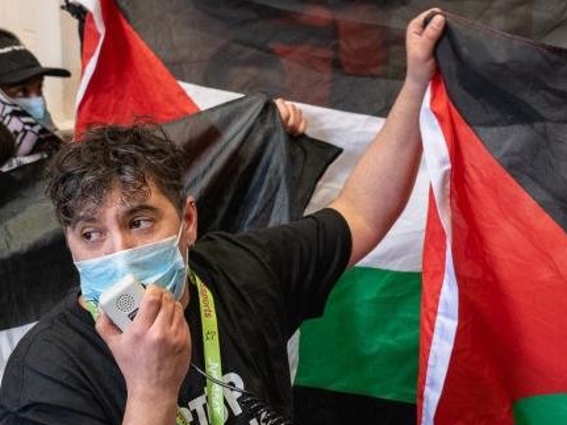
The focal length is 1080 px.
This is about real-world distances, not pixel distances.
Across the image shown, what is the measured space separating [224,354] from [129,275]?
224mm

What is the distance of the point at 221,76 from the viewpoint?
2.09m

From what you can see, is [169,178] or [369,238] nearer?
[169,178]

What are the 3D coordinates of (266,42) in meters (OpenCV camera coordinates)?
(-0.03, -0.32, 2.07)

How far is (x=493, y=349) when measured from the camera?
1.70 meters

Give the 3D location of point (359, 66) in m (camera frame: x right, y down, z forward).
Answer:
(0.14, -0.27, 2.00)

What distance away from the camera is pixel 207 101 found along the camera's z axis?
6.91 feet

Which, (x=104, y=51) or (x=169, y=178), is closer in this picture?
(x=169, y=178)

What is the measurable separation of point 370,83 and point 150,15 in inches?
18.8

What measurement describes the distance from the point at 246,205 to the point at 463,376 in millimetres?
496

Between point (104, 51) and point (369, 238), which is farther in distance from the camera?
point (104, 51)

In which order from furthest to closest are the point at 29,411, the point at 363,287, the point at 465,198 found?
the point at 363,287, the point at 465,198, the point at 29,411

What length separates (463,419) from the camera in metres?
1.72

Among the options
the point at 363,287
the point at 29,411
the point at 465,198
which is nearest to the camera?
the point at 29,411

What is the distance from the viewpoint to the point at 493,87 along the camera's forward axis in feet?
5.40

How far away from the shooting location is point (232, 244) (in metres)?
1.56

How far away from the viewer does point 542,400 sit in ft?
5.55

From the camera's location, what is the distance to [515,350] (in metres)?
1.69

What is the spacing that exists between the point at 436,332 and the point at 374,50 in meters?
0.57

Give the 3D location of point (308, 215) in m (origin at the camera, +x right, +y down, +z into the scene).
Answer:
(0.04, 0.00, 1.74)

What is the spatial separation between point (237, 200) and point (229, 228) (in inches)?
2.1

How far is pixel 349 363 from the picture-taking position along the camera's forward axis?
2033mm

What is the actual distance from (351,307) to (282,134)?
0.36 metres
